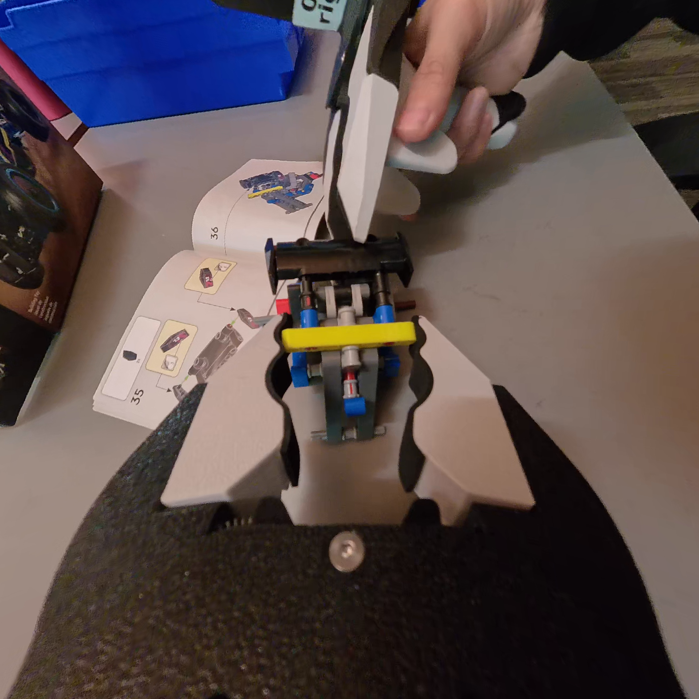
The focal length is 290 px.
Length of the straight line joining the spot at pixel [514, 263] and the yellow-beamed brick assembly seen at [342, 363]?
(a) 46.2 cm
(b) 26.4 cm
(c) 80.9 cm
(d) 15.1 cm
d
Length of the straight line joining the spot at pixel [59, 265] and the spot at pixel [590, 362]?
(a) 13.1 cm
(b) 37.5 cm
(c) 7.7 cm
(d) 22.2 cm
b
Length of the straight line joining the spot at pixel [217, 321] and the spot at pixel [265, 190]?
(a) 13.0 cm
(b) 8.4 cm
a
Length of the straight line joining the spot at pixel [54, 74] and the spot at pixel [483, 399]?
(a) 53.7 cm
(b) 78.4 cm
a
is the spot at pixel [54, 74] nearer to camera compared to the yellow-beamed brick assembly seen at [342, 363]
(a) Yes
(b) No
b
